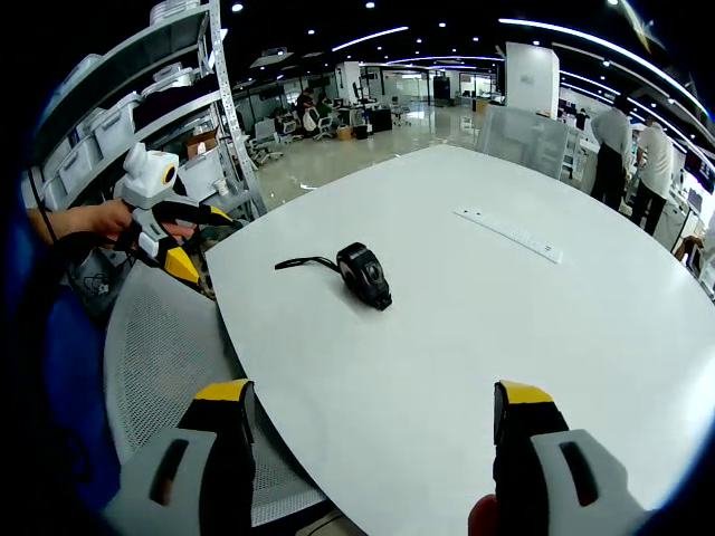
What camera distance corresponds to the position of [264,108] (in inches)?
181.63

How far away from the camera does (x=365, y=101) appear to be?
457.6 centimetres

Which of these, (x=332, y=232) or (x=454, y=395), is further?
(x=332, y=232)

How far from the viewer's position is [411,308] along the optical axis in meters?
0.369

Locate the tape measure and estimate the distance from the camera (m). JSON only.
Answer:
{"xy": [364, 273], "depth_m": 0.352}

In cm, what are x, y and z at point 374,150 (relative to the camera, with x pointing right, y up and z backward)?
(13.5, 212.3, -368.5)

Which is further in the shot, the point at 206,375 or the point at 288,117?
the point at 288,117

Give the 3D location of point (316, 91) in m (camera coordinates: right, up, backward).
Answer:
(-1.374, 5.004, -4.969)

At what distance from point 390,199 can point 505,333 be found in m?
0.466

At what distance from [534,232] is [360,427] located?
552 millimetres

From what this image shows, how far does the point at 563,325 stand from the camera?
0.291 metres

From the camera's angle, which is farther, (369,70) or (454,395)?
(369,70)

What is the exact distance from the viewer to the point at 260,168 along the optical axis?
4118 millimetres

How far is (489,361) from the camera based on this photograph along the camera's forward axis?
284mm

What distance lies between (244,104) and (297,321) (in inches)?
261.76

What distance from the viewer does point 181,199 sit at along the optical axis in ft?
0.876

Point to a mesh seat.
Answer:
(168, 369)

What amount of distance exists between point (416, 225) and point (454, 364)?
0.337 meters

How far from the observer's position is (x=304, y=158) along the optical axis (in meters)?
3.968
